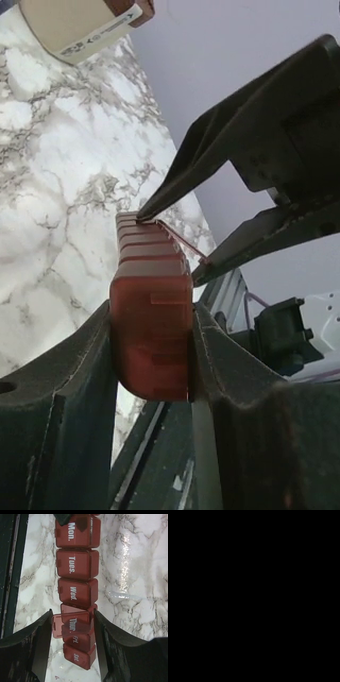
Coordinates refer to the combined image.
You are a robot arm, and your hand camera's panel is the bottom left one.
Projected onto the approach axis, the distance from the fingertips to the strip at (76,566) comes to 2.4 centimetres.
